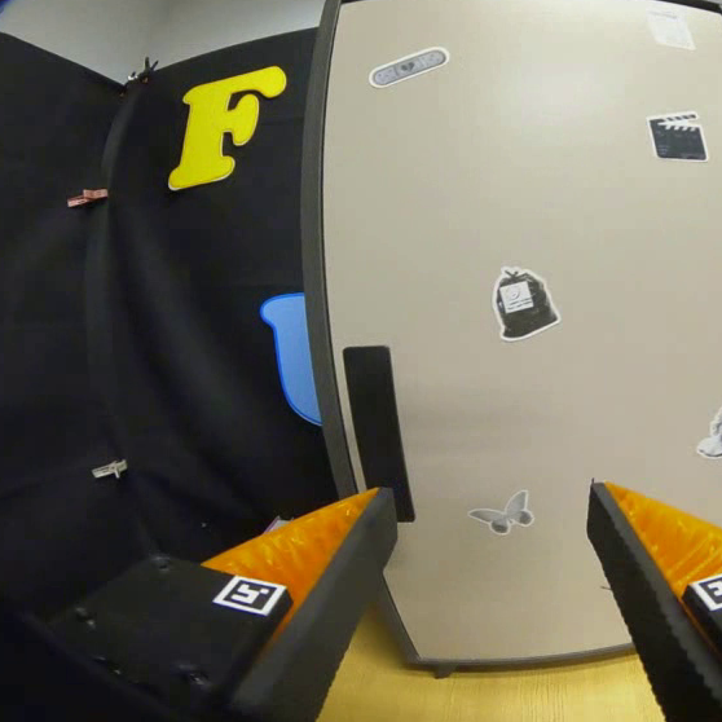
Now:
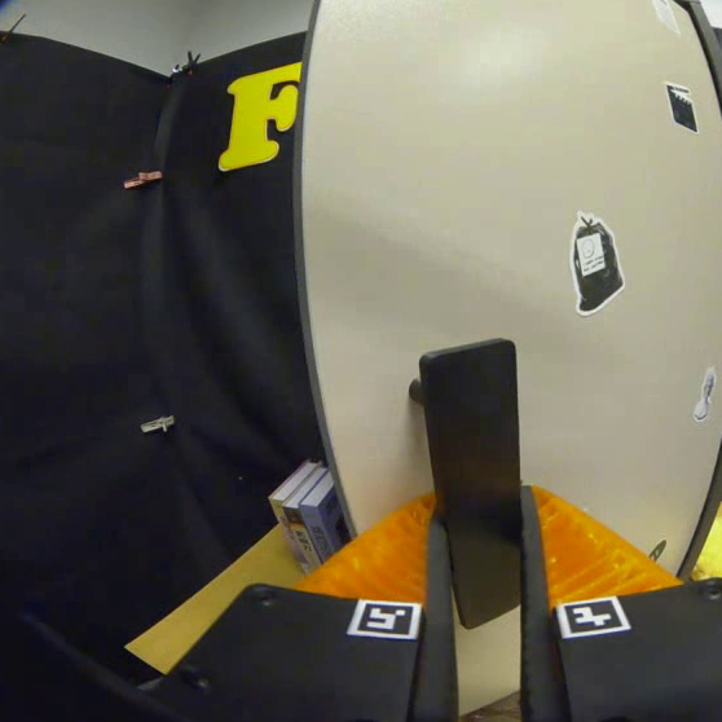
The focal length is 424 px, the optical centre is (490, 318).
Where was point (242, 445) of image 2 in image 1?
[204, 492]
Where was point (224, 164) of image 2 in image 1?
[175, 183]
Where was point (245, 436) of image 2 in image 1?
[206, 483]
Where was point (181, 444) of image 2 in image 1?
[139, 491]
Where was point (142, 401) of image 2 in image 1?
[92, 444]
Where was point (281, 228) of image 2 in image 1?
[234, 255]
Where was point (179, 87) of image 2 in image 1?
[132, 96]
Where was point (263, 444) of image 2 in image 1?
[225, 491]
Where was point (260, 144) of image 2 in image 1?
[215, 160]
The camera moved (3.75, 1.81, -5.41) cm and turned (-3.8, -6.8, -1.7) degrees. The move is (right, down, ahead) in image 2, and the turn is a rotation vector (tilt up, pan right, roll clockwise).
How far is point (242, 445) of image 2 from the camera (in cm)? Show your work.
Match in image 1: (204, 492)
Lens distortion: too large to triangulate
Estimated depth ≈ 86.7 cm
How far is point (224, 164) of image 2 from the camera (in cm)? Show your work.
Match in image 1: (175, 183)
Lens distortion: too large to triangulate
Estimated depth ≈ 80.8 cm
